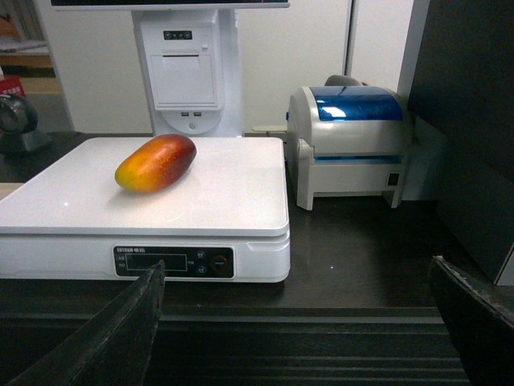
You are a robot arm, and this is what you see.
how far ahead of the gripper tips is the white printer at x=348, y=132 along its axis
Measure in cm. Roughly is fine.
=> Around 38 centimetres.
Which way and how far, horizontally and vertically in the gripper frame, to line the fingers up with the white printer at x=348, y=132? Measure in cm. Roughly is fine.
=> 11 centimetres to the right and 8 centimetres down.
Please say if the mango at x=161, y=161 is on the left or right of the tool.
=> Left.
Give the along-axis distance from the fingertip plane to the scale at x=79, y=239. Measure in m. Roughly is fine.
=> Around 0.20 metres.
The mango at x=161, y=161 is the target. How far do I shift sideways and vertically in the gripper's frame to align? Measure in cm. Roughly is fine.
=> 14 centimetres to the left and 8 centimetres down.
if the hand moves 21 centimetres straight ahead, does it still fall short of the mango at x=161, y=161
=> Yes.
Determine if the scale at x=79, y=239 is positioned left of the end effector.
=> Yes.
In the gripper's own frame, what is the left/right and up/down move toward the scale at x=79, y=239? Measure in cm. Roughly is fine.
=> 22 centimetres to the left and 14 centimetres down.
